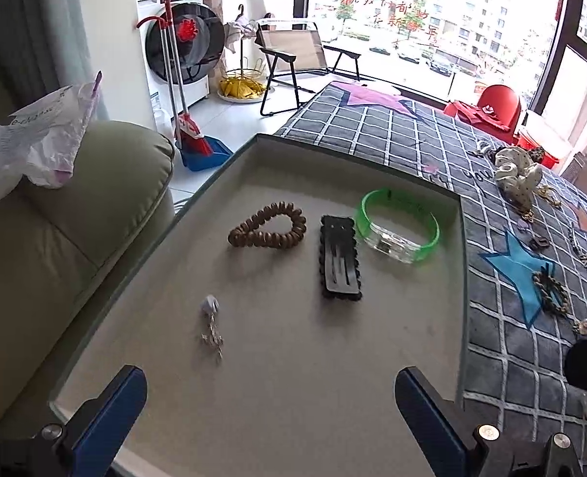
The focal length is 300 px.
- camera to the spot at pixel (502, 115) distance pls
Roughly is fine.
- 54 inches
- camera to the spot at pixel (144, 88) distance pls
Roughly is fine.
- 36 inches
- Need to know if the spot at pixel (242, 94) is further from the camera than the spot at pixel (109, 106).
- yes
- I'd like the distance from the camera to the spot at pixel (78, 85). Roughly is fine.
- 15 inches
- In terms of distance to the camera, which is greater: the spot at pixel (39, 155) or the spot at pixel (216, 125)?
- the spot at pixel (216, 125)
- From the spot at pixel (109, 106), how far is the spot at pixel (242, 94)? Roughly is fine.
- 47 inches
